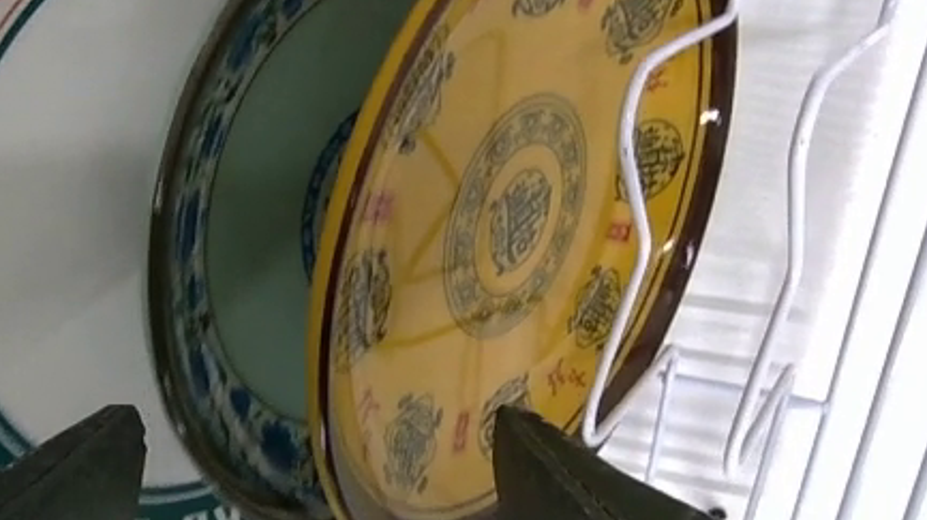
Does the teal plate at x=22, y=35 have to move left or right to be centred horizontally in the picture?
right
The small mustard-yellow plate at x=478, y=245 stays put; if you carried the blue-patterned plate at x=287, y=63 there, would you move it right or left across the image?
right
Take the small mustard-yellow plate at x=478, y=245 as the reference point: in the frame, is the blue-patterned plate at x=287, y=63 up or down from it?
up
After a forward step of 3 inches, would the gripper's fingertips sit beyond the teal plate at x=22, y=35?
Yes.
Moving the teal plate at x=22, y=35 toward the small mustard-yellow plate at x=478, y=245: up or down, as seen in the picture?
down
